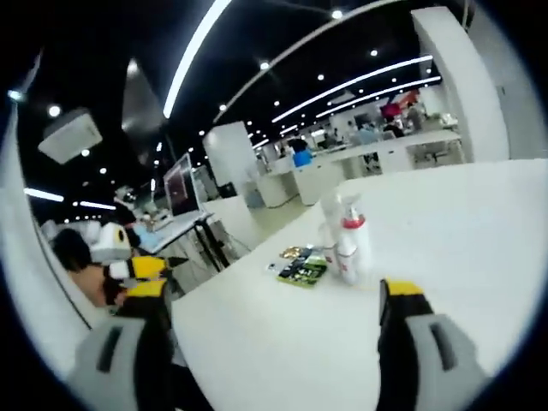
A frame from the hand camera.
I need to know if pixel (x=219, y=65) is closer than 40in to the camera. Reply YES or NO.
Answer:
NO
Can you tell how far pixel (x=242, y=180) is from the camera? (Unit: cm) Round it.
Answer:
The distance from the camera to pixel (x=242, y=180) is 459cm.
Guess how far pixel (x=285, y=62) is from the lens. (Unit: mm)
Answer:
The distance between the lens and pixel (x=285, y=62) is 2689mm.
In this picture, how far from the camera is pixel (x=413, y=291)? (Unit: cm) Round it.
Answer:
The camera sees pixel (x=413, y=291) at a depth of 7cm.
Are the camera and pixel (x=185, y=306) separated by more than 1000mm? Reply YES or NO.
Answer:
NO
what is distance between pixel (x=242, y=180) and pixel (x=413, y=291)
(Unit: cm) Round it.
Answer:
Measured point to point, pixel (x=242, y=180) and pixel (x=413, y=291) are 465cm apart.
